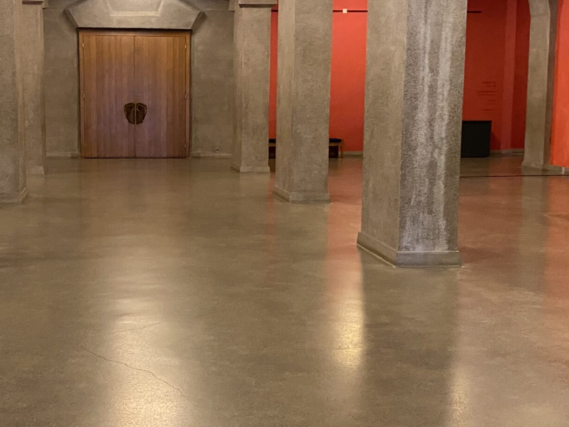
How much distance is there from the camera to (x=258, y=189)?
491 inches

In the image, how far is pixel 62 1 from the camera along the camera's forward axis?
57.4 feet

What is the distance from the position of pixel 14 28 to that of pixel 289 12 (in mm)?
3480

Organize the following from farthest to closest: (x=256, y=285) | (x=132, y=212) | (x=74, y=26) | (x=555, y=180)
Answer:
(x=74, y=26), (x=555, y=180), (x=132, y=212), (x=256, y=285)

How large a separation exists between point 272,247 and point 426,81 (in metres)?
2.06

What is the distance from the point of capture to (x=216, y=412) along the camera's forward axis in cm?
363

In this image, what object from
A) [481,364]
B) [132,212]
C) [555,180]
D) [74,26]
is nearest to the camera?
[481,364]

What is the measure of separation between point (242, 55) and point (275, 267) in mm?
8206

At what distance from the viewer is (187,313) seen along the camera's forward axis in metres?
5.28

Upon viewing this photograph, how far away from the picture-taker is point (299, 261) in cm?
707

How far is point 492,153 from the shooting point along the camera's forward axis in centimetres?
2079

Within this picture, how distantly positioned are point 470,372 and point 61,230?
5.16 metres

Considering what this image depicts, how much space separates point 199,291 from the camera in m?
5.88

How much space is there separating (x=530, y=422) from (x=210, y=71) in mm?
15711

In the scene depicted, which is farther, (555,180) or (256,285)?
(555,180)

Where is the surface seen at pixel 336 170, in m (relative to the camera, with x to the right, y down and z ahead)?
(0.97, -0.83, 16.28)

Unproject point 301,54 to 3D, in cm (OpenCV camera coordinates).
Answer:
(21, -202, 1075)

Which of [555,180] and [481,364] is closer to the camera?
[481,364]

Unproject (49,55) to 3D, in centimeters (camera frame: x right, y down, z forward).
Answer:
(-510, -343, 1775)

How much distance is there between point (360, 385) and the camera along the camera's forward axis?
408cm

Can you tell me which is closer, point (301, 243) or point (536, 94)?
point (301, 243)

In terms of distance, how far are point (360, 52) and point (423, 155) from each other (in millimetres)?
12688

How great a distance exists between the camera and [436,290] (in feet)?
20.3
